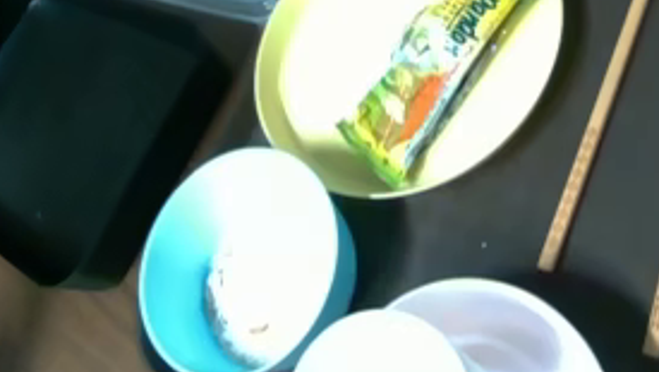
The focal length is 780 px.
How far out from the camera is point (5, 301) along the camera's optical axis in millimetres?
535

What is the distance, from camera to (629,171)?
35.7 cm

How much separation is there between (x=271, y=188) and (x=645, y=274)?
0.628 ft

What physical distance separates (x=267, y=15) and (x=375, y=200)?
0.158 metres

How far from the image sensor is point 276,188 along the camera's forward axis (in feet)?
1.383

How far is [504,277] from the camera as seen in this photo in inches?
14.62

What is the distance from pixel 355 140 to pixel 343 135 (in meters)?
0.013

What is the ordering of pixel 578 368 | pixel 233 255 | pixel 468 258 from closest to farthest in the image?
pixel 578 368 → pixel 468 258 → pixel 233 255

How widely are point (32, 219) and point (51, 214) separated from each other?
0.060 feet

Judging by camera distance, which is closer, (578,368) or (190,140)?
(578,368)

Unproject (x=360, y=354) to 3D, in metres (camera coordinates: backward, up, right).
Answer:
(-0.298, -0.062, 0.012)

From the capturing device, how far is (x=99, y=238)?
0.467 metres

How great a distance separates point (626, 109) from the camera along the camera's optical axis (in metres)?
0.367

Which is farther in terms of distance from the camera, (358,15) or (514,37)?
(358,15)

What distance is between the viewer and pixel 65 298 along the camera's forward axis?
1.667ft

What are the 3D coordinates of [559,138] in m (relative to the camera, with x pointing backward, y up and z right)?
(-0.379, 0.024, 0.113)

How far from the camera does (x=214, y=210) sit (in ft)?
1.434

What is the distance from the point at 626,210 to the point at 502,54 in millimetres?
106

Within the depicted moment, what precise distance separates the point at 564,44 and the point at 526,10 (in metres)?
0.029

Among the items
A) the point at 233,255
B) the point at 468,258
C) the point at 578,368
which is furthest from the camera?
the point at 233,255

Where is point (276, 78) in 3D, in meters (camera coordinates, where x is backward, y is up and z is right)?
(-0.469, 0.066, -0.032)

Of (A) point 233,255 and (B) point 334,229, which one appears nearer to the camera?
(B) point 334,229

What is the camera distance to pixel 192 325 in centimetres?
42.5
